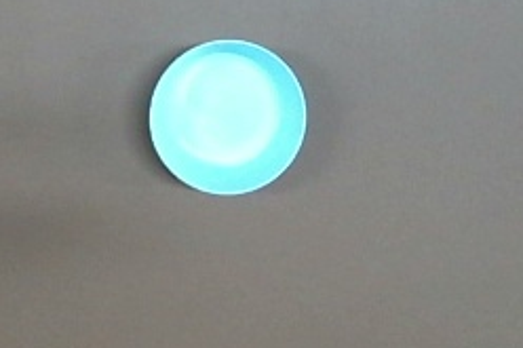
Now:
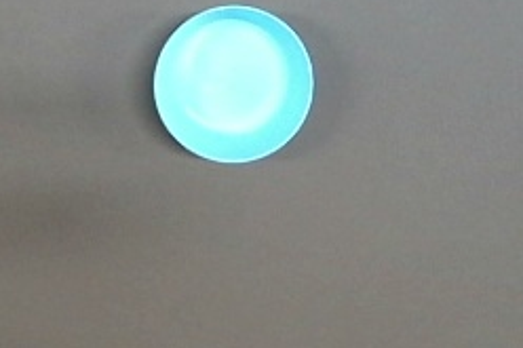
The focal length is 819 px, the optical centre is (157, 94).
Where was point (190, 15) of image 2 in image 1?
[187, 48]
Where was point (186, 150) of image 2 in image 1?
[179, 181]
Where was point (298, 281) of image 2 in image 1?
[283, 313]
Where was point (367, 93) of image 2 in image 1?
[357, 130]
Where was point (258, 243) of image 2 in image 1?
[245, 274]
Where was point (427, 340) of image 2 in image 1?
out of view
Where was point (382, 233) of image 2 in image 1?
[368, 267]
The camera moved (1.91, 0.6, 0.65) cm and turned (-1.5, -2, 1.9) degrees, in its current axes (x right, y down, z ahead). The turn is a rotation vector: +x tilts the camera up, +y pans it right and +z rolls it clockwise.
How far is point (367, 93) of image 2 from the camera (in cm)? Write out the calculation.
In image 1: (357, 130)
Lens distortion: small
Corrected for the turn = (357, 130) rotated by (1.5, 2, -1.9) degrees = (388, 102)
Shift in x = 388 - 367 = 21 px
Pixels from centre = 388 - 157 = 231 px
Depth = (focal length * move right - pixels from centre * move ahead) / shift = (819 * 1.91 - 231 * 0.65) / 21 = (1564.29 - 150.15) / 21 = 1414.14 / 21 = 67.3 cm
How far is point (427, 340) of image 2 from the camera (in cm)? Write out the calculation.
In image 1: out of view, so can't triangulate
Estimated depth ~ 69.2 cm
